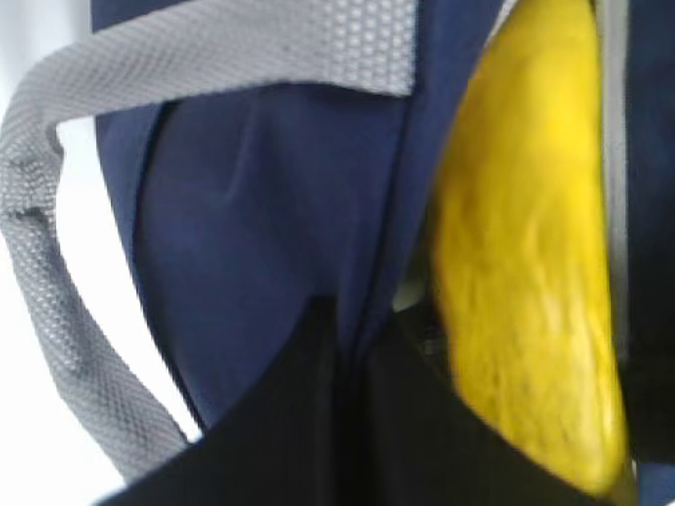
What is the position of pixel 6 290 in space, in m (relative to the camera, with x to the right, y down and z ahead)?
(-0.158, 0.017, 0.318)

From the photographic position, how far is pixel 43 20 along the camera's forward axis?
29.6 centimetres

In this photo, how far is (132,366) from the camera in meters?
0.338

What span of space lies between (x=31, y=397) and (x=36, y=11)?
18.4cm

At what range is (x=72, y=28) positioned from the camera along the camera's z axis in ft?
0.982

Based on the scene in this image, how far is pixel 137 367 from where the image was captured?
0.338 metres

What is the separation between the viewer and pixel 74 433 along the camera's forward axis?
338 millimetres

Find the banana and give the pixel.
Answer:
(528, 267)

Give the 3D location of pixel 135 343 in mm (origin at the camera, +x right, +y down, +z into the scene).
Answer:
(-101, 45, 336)

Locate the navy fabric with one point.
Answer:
(273, 202)

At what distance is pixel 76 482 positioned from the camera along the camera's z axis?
1.128ft

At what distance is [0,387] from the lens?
32.7cm

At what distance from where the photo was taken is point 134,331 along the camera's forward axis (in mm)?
334
